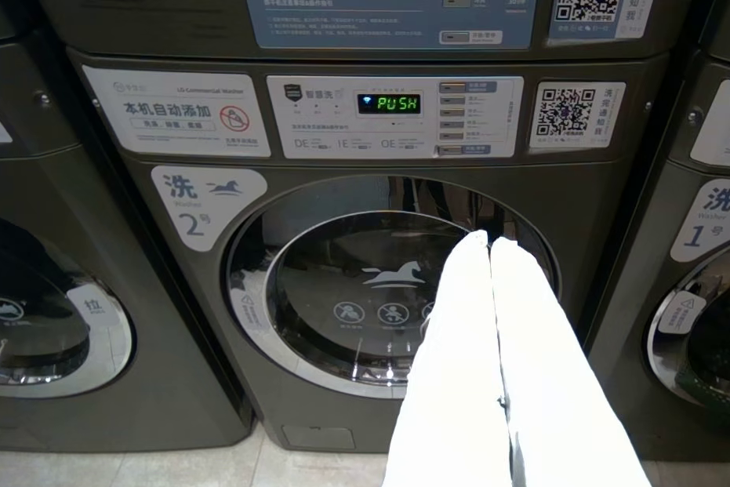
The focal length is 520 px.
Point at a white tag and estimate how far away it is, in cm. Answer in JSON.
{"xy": [178, 112], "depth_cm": 57.8}
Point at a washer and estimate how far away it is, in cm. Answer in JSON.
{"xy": [81, 371], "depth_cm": 95.8}
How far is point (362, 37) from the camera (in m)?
0.515
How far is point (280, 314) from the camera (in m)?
0.869
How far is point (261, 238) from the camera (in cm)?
73.3
